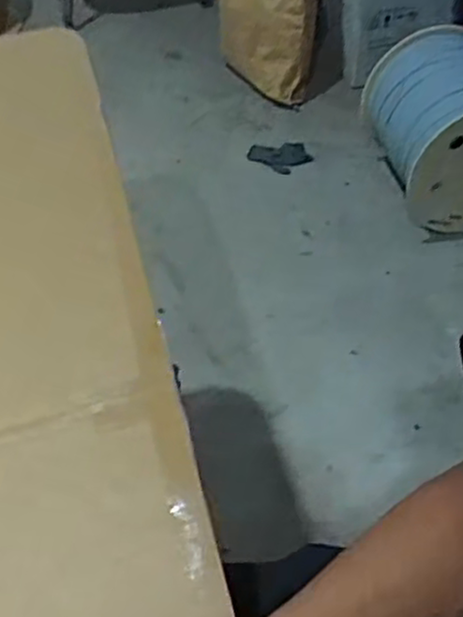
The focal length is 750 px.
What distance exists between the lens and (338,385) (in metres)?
1.498

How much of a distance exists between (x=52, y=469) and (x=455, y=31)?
1627 millimetres

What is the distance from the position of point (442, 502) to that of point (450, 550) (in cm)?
2.9

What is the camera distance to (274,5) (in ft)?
6.498

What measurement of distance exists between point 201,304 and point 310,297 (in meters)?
0.254

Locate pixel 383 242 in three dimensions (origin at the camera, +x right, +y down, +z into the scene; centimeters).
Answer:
(36.3, -15.6, 177.6)

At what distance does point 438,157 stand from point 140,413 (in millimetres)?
1176

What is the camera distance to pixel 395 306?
1.661 meters

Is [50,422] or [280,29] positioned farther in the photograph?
[280,29]

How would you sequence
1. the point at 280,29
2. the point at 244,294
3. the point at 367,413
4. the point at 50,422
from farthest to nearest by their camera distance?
the point at 280,29
the point at 244,294
the point at 367,413
the point at 50,422

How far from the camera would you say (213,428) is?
1.373m

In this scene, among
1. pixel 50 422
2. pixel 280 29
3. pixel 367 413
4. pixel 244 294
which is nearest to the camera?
pixel 50 422

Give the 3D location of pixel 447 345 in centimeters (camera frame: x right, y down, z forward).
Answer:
(45.2, 7.9, 155.6)

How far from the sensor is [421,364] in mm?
1533

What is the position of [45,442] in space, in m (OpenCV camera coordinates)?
(-0.148, 0.107, 0.600)

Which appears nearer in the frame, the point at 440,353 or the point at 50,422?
the point at 50,422

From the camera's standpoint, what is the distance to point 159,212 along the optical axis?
70.16 inches

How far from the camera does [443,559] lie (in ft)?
1.492

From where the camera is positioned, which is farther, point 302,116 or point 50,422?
point 302,116

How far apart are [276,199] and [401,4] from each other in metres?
0.708

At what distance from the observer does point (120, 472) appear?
597 millimetres

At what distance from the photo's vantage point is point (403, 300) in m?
1.667

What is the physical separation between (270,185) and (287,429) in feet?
2.353
